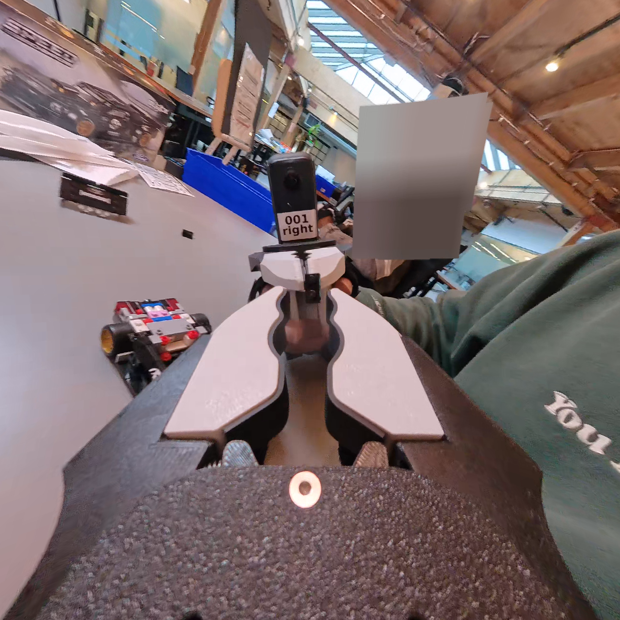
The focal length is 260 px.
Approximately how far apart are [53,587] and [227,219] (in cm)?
61.1

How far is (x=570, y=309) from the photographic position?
0.23 meters

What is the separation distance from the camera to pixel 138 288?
0.27m

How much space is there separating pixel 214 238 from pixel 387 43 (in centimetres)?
553.5

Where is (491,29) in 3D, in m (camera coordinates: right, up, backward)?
(2.333, 3.592, -3.336)

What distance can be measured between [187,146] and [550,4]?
164.20 inches

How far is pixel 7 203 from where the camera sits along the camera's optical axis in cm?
25.9

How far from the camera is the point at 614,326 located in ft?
0.65

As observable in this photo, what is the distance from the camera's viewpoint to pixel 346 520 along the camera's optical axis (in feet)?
0.15

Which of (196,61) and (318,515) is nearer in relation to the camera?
(318,515)

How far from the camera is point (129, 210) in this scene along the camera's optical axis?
1.248 ft

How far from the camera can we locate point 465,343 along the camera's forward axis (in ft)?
1.10

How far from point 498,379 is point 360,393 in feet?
0.79

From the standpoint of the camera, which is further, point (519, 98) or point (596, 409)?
point (519, 98)

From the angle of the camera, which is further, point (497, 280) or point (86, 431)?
point (497, 280)

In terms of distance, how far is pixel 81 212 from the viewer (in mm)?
311

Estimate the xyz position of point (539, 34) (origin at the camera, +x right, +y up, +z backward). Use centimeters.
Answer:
(265.5, 318.9, -300.6)
